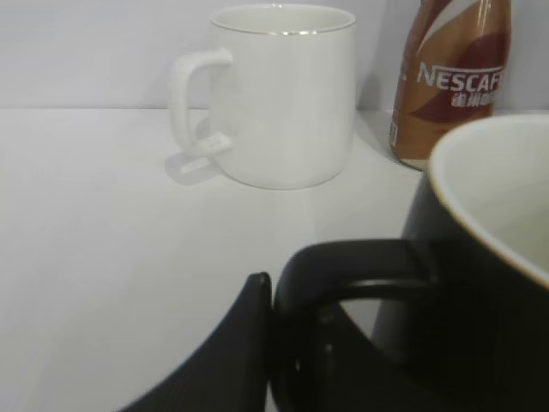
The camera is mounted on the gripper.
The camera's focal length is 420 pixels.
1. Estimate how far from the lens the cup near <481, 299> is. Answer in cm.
Estimated at 7.3 cm.
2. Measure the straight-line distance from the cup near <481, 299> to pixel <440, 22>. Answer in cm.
Looks like 19.5 cm.
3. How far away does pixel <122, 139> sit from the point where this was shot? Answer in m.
Depth: 0.296 m.
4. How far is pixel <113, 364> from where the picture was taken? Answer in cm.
That's 14.7 cm.
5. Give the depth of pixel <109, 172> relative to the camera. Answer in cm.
Around 25.7 cm.
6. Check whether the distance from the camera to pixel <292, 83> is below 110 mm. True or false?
false
